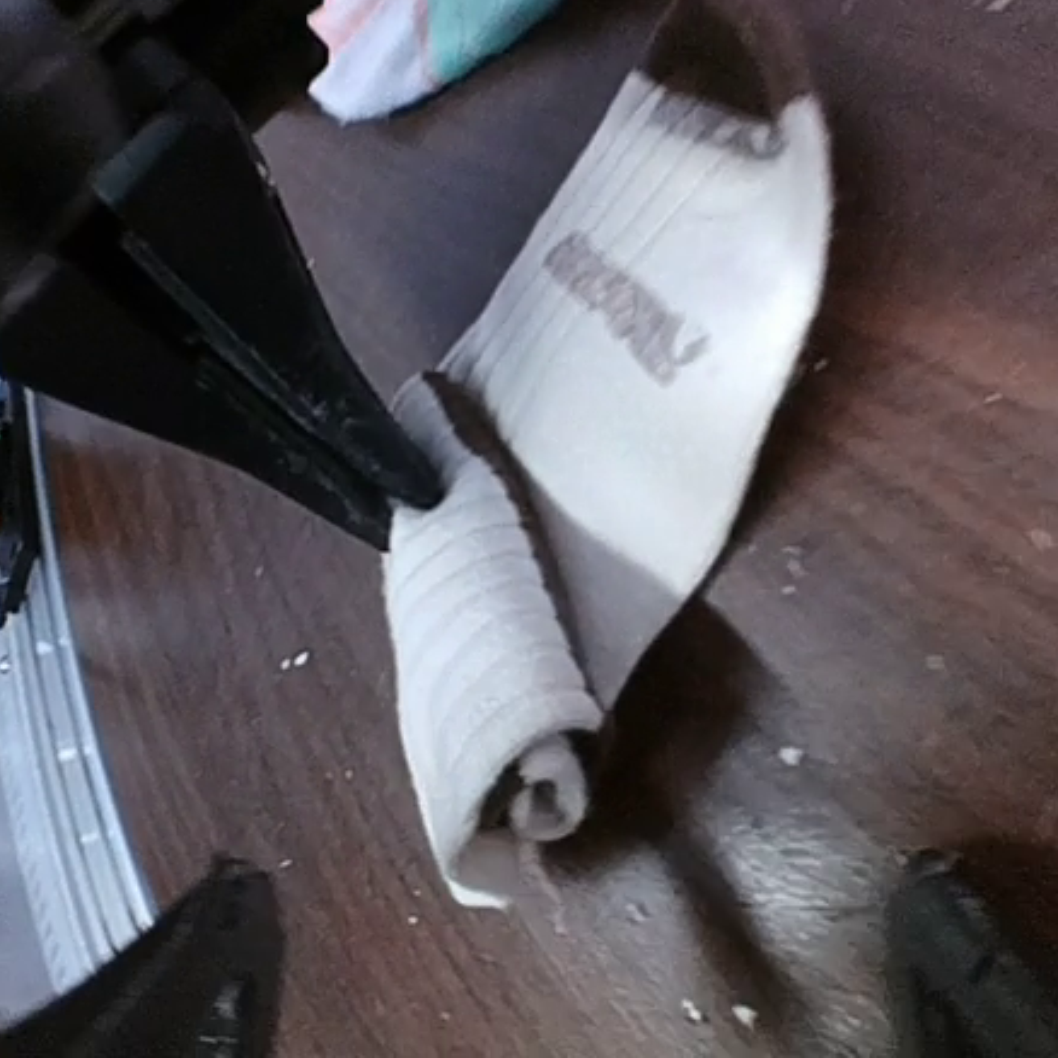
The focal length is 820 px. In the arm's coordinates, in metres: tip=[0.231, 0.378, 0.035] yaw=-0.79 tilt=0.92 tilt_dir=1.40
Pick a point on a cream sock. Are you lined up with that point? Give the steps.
Cream sock: pixel (631, 351)
Where the gripper would land, going straight down: (692, 875)
Error right in the image ≈ -0.004 m
Error up in the image ≈ 0.083 m
Image right, in the arm's axes = (cos(yaw), sin(yaw)) = (cos(-0.79), sin(-0.79)) = (0.704, -0.710)
Image up, in the arm's axes = (-sin(yaw), cos(yaw)) = (0.710, 0.704)
Move = error right * image right + error up * image up = -0.004 * (0.704, -0.710) + 0.083 * (0.710, 0.704) = (0.056, 0.061) m
Target = tip + move = (0.231, 0.378) + (0.056, 0.061) = (0.287, 0.439) m
Distance to move = sqrt(0.056^2 + 0.061^2) = 0.083 m
Lined up (within 0.02 m)? 0.083 >= 0.02, so no
